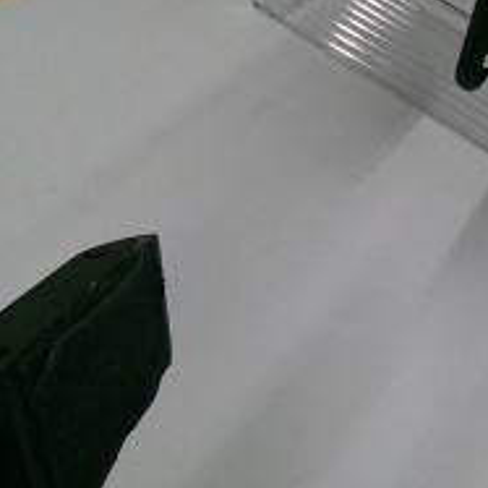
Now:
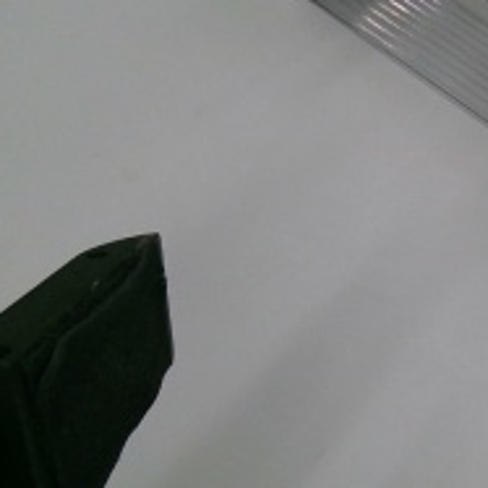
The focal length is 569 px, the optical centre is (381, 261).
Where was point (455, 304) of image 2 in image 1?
[426, 316]
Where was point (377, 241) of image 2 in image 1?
[342, 256]
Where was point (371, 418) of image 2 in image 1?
[343, 442]
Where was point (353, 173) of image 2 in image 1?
[316, 188]
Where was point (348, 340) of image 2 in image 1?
[315, 362]
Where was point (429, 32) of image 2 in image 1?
[389, 39]
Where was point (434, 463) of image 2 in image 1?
[410, 484]
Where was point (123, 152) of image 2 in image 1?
[75, 181]
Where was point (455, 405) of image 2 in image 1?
[430, 422]
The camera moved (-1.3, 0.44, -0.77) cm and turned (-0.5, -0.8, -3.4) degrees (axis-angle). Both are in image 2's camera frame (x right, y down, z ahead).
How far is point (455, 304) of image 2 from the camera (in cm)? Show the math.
Match in image 1: (426, 316)
Lens distortion: small
With the camera's turn undone = (426, 316) rotated by (0.5, 0.8, 3.4) degrees = (431, 314)
Shift in x = 431 − 455 = -24 px
Pixels from centre = 431 − 381 = 50 px
Depth = (focal length × move right − pixels from centre × move ahead) ÷ shift = (569 × (-1.3) − 50 × (-0.77)) ÷ (-24) = (-739.7 − (-38.5)) ÷ (-24) = -701.2 ÷ (-24) = 29.2 cm
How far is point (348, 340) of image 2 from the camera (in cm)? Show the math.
Match in image 1: (315, 362)
Lens distortion: small
With the camera's turn undone = (315, 362) rotated by (0.5, 0.8, 3.4) degrees = (317, 353)
Shift in x = 317 − 348 = -31 px
Pixels from centre = 317 − 381 = -64 px
Depth = (focal length × move right − pixels from centre × move ahead) ÷ shift = (569 × (-1.3) − (-64) × (-0.77)) ÷ (-31) = (-739.7 − 49.28) ÷ (-31) = -788.98 ÷ (-31) = 25.5 cm
